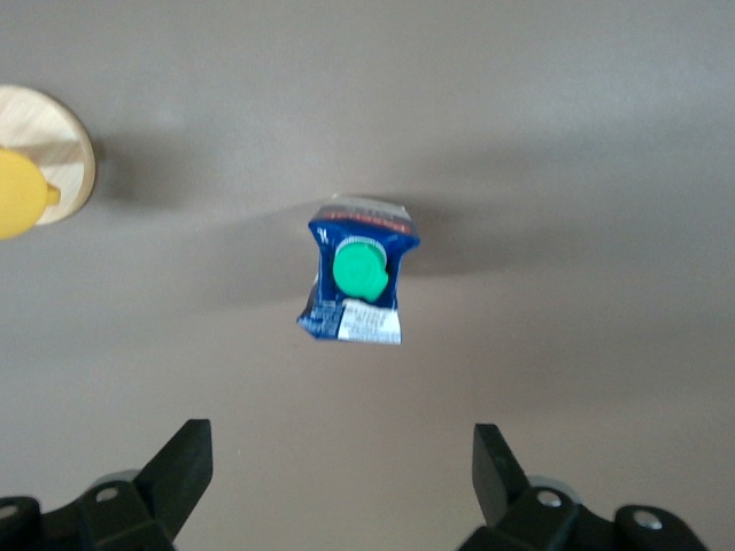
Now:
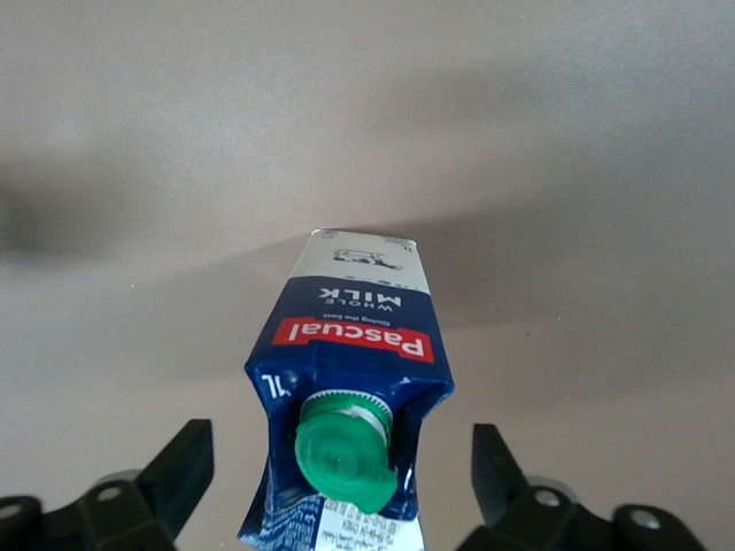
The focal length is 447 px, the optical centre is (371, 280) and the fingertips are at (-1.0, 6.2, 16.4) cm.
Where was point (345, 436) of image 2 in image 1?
[360, 256]
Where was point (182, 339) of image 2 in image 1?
[228, 273]
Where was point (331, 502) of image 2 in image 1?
[349, 307]
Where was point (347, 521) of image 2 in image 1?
[358, 316]
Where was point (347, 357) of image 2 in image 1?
[363, 226]
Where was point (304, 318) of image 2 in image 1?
[339, 212]
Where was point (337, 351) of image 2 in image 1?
[357, 223]
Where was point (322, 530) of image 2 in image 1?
[343, 322]
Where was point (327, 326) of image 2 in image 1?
[351, 215]
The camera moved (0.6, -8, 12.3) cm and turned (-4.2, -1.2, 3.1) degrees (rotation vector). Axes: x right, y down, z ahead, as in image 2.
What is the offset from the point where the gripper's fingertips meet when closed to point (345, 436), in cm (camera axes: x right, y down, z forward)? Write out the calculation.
Same point in image 1: (360, 256)
Lens distortion: small
Without the rotation = (360, 256) rotated by (4.2, 1.2, -3.1) degrees = (367, 223)
Parallax in y = 223 − 436 = -213 px
Pixels from centre = 223 − 280 = -57 px
Depth = (focal length × move down − pixels from centre × move ahead) / parallax = (447 × (-8) − (-57) × 12.3) / (-213) = (-3576 − (-701.1)) / (-213) = -2874.9 / (-213) = 13.5 cm
Right of the camera = (x − centre x) × depth / focal length = (345 − 371) × 13.5 / 447 = -0.8 cm
Down from the camera = (y − centre y) × depth / focal length = (436 − 280) × 13.5 / 447 = 4.7 cm
From the fingertips = (right, down, depth) − fingertips = (-0.8, 4.7, 13.5) − (-1.0, 6.2, 16.4) = (0.2, -1.5, -2.9) cm
Between the fingers? maybe
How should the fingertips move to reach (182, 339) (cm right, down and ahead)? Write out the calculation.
Same point in image 1: (228, 273)
Lens distortion: small
Without the rotation = (228, 273) rotated by (4.2, 1.2, -3.1) degrees = (237, 248)
Parallax in y = 248 − 339 = -91 px
Pixels from centre = 248 − 280 = -32 px
Depth = (focal length × move down − pixels from centre × move ahead) / parallax = (447 × (-8) − (-32) × 12.3) / (-91) = (-3576 − (-393.6)) / (-91) = -3182.4 / (-91) = 35.0 cm
Right of the camera ≈ -15.0 cm
Down from the camera ≈ 4.7 cm
From the fingertips = (right, down, depth) − fingertips = (-15.0, 4.7, 35.0) − (-1.0, 6.2, 16.4) = (-14.0, -1.5, 18.6) cm
Between the fingers? no
